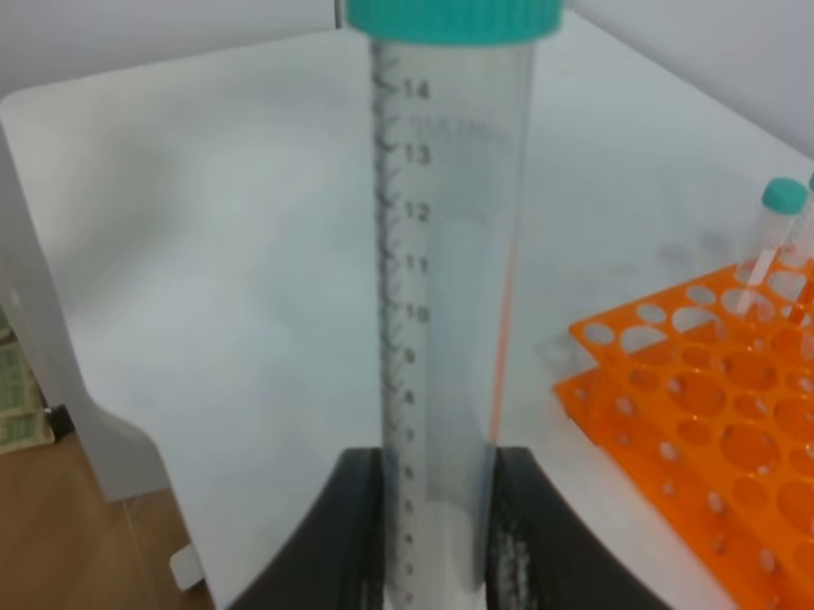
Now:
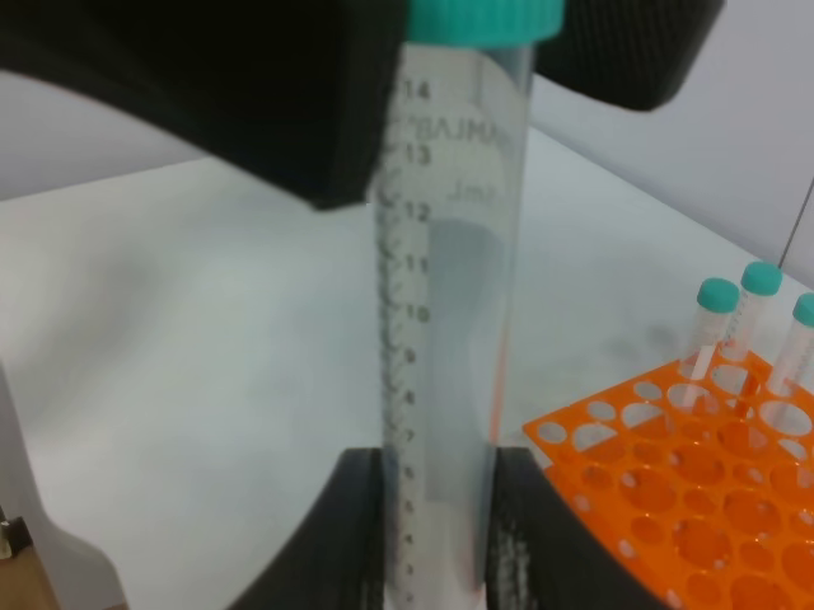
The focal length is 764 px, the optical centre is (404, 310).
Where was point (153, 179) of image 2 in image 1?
[189, 66]
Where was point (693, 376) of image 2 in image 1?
[750, 282]
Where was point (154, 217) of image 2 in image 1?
[191, 105]
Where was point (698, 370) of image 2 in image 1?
[756, 275]
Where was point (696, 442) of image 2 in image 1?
[749, 348]
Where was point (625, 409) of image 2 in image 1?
[676, 313]
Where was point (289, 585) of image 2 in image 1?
on the gripper
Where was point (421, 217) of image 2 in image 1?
moved
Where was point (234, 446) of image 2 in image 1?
[274, 337]
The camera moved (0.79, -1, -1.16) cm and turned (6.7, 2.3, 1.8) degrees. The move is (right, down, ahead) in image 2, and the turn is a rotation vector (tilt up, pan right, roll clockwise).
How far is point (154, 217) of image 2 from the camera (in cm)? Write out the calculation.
In image 1: (191, 105)
Lens distortion: small
Corrected for the turn = (191, 105) rotated by (-6.7, -2.3, -1.8) degrees = (158, 204)
Disparity in y = 204 - 217 = -13 px
Pixels from centre = 204 - 310 = -106 px
Depth = (focal length * move down - pixels from centre * move ahead) / disparity = (764 * (-1) - (-106) * (-1.16)) / (-13) = (-764 - 122.96) / (-13) = -886.96 / (-13) = 68.2 cm
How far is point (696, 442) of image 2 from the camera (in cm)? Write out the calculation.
In image 1: (749, 348)
Lens distortion: small
Corrected for the turn = (749, 348) rotated by (-6.7, -2.3, -1.8) degrees = (719, 427)
Disparity in x = 719 - 696 = 23 px
Pixels from centre = 719 - 404 = 315 px
Depth = (focal length * move right - pixels from centre * move ahead) / disparity = (764 * 0.79 - 315 * (-1.16)) / 23 = (603.56 - (-365.4)) / 23 = 968.96 / 23 = 42.1 cm
